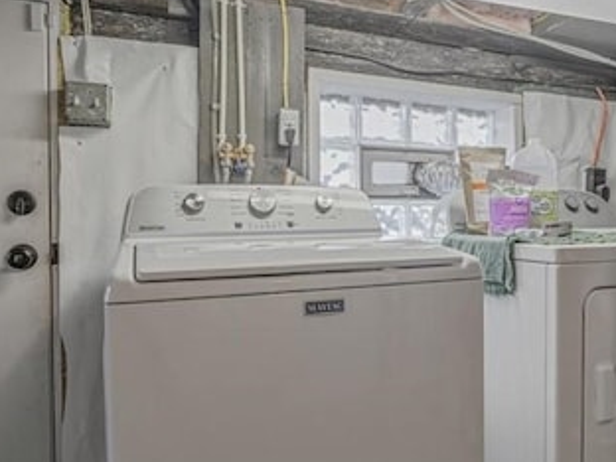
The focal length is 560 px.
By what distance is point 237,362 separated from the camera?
115cm

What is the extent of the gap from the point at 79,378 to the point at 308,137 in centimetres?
118

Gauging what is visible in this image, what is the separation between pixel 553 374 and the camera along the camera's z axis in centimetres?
139

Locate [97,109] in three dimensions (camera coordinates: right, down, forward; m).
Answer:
(-0.67, -0.41, 2.03)

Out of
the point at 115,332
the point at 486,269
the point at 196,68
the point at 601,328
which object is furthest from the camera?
the point at 196,68

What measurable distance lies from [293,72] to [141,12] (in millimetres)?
559

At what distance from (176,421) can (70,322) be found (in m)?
1.07

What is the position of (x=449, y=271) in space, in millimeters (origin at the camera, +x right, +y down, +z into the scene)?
(332, 94, 1255)

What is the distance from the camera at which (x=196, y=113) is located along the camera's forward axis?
7.06 ft

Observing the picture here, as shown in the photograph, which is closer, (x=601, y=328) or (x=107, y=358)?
(x=107, y=358)

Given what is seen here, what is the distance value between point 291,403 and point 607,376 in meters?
0.89

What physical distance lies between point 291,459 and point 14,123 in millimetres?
1465

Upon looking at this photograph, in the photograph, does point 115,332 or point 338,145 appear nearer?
point 115,332

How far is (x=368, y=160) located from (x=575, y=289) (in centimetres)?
123

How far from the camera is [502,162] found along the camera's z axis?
6.62 ft

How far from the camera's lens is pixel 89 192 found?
206cm

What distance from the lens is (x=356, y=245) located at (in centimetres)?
145

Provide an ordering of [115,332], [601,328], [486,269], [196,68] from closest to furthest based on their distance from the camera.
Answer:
[115,332] < [601,328] < [486,269] < [196,68]

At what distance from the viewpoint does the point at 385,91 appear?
8.10 ft

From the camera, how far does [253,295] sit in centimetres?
116

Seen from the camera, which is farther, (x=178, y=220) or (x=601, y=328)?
(x=178, y=220)

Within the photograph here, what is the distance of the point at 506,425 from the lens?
1590mm

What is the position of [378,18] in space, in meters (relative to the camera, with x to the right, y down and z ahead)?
(0.30, -0.89, 2.31)
